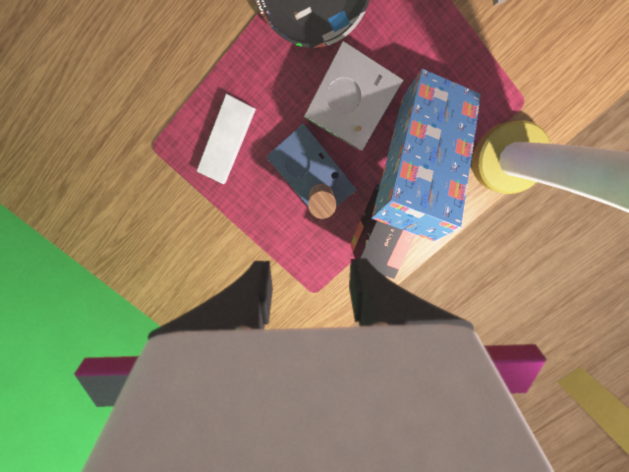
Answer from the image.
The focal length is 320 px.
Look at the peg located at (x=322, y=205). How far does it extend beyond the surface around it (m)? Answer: ~0.061 meters
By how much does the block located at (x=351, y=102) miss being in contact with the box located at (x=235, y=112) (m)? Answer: ~0.063 meters
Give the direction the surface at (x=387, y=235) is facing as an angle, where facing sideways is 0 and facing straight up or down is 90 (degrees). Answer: ~90°
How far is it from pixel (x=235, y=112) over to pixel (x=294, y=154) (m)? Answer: ~0.087 meters
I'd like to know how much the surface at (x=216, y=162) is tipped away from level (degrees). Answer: ~0°
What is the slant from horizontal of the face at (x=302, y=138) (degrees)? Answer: ~0°
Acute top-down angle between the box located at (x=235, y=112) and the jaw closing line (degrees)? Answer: ~62°
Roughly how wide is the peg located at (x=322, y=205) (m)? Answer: ~0.031 meters
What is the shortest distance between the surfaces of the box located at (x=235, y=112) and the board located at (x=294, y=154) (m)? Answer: ~0.037 meters
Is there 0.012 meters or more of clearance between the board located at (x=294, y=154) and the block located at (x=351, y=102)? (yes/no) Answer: no
